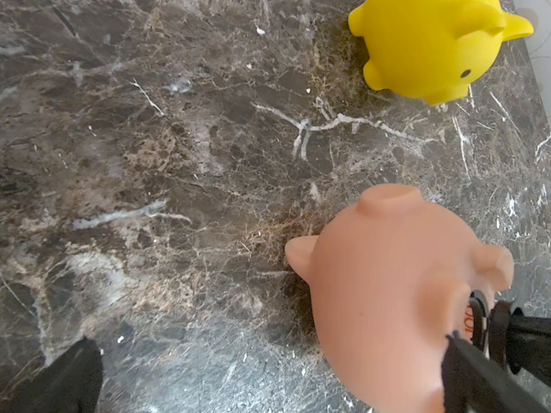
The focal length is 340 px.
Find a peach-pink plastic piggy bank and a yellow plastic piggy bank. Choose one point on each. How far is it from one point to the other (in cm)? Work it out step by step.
Peach-pink plastic piggy bank: at (395, 264), depth ≈ 16.7 cm
Yellow plastic piggy bank: at (433, 23), depth ≈ 25.6 cm
Difference in the image plane ≈ 15.6 cm
Depth difference = 25.6 − 16.7 = 8.9 cm
Straight-line distance = √(difference in the image plane² + depth difference²) = √(15.6² + 8.9²) = 18.0 cm
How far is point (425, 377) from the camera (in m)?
0.157
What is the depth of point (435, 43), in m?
0.257
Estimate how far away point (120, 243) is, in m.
0.181
